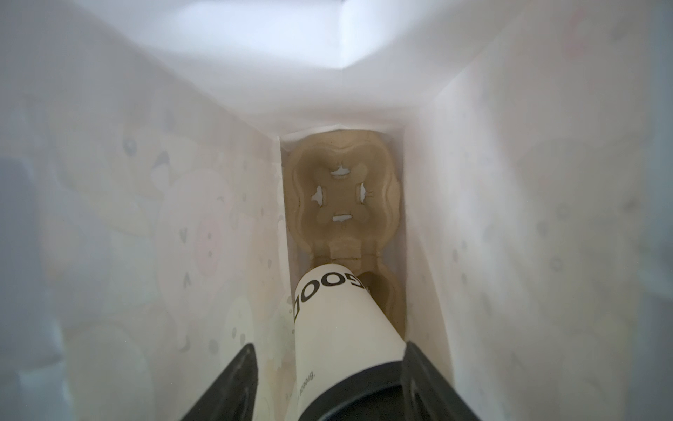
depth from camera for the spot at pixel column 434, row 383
70 mm.
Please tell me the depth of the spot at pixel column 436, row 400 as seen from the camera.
66 mm.
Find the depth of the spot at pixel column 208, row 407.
63 mm.
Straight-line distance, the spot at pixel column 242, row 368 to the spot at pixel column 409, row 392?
59 mm.
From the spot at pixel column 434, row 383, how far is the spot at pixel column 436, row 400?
5 mm.
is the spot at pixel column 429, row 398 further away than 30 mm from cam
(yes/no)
Yes.
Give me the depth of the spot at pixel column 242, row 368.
79 mm.
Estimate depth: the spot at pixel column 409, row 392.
84 mm.
